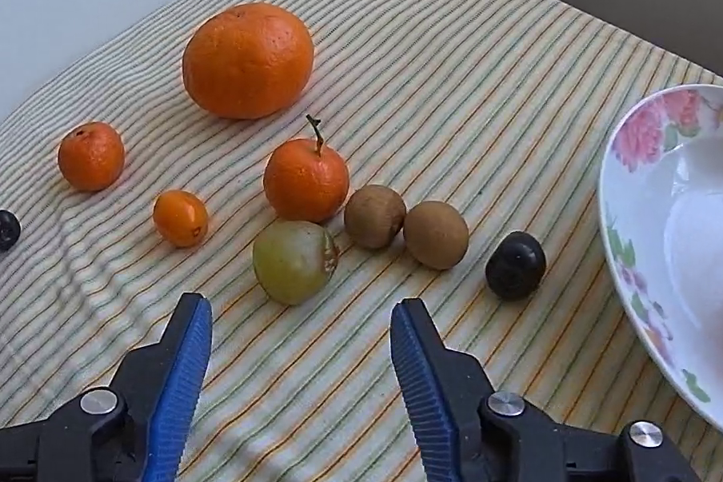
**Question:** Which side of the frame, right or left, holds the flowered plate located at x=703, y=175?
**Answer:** Right.

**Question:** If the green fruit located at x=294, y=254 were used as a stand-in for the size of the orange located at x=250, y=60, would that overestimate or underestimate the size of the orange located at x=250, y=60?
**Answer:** Underestimate.

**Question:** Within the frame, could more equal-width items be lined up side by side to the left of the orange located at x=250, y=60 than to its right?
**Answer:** No.

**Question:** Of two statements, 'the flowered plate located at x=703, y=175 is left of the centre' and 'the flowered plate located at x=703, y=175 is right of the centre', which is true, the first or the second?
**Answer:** The second.

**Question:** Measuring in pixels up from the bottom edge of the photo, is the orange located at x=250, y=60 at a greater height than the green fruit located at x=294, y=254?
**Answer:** Yes.

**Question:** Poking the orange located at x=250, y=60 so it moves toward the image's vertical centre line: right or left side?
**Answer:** Left.

